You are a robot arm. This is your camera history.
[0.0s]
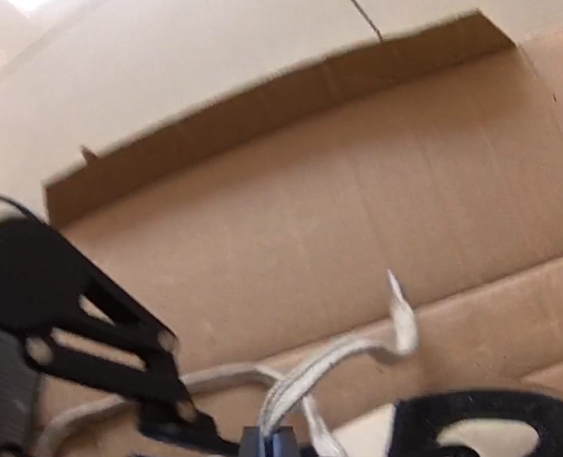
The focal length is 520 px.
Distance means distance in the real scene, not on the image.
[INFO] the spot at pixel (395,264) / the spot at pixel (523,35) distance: 17.2 cm
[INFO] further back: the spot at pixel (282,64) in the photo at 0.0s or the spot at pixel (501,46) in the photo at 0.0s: the spot at pixel (282,64) in the photo at 0.0s
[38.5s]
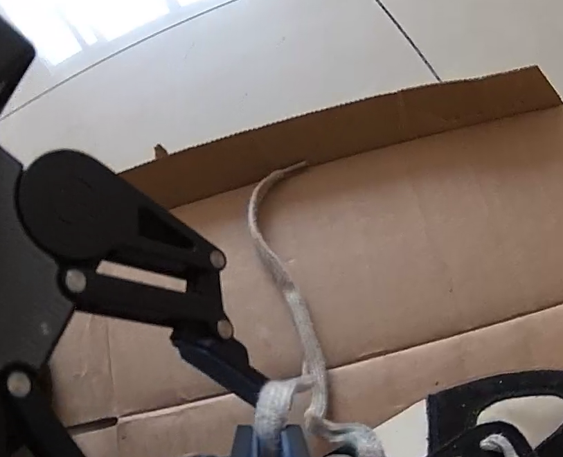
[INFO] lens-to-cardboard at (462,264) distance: 28.1 cm
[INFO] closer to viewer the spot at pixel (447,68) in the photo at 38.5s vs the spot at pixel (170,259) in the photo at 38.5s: the spot at pixel (170,259) in the photo at 38.5s
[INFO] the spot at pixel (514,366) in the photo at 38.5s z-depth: 25.2 cm
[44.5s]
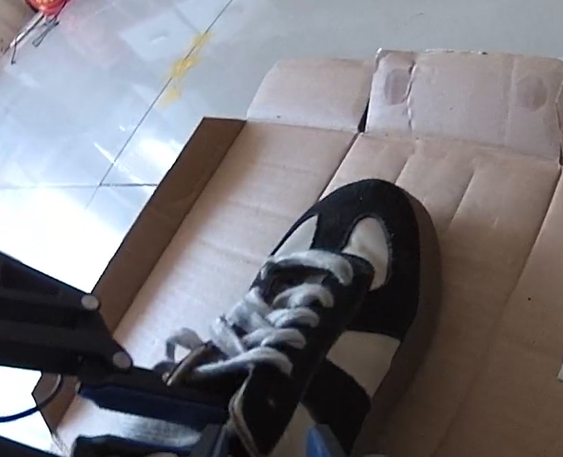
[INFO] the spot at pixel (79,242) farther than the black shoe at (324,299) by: 32.4 cm
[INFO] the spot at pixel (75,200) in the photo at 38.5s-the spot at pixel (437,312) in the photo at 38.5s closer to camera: the spot at pixel (75,200) in the photo at 38.5s
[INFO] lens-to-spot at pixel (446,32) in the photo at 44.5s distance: 40.3 cm
